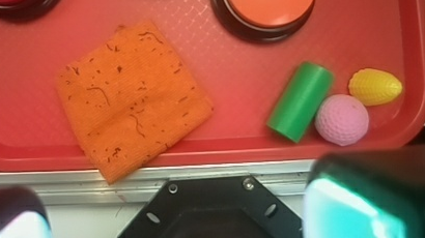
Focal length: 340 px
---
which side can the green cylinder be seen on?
Right.
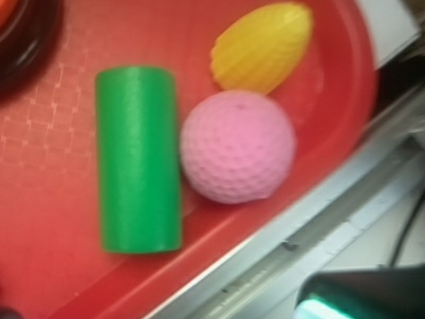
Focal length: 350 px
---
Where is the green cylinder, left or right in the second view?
Left.
